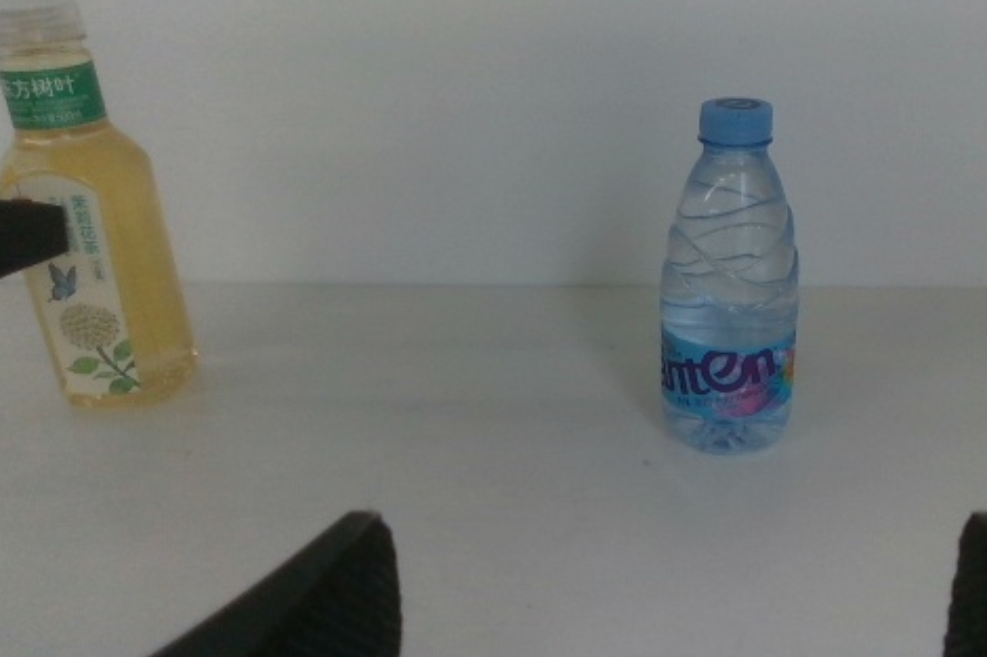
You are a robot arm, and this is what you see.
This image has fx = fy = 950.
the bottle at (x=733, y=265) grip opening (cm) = 6.2
